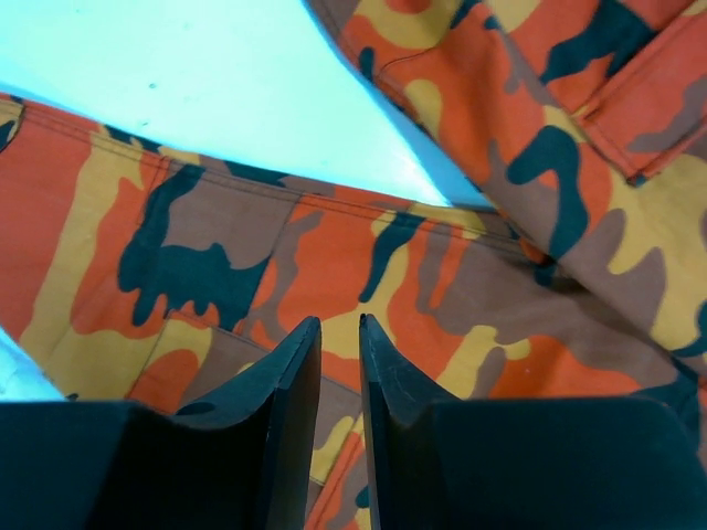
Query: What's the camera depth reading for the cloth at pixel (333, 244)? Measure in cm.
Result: About 29.7 cm
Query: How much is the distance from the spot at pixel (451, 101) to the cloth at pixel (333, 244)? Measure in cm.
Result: About 11.7 cm
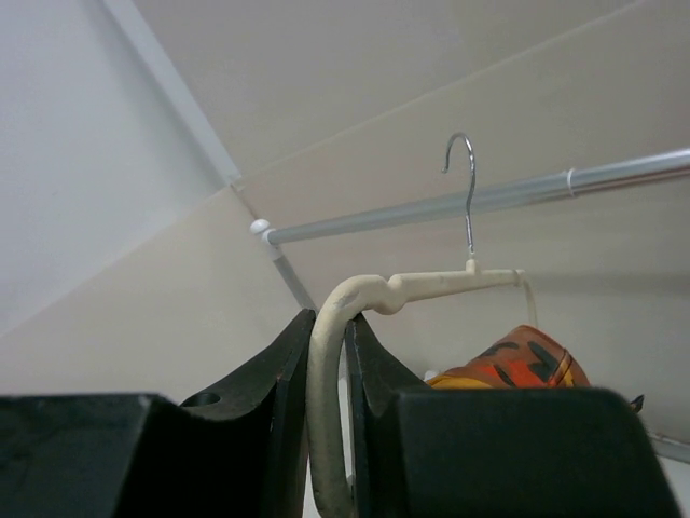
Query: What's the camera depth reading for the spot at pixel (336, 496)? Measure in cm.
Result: About 11.4 cm
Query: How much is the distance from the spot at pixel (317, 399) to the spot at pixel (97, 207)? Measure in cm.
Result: About 82.3 cm
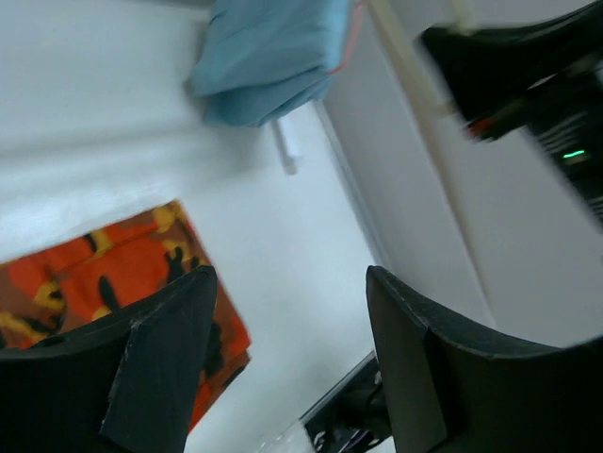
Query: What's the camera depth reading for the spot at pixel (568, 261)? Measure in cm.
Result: About 66.2 cm
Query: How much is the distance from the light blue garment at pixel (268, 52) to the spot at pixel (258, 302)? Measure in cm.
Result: About 35.7 cm
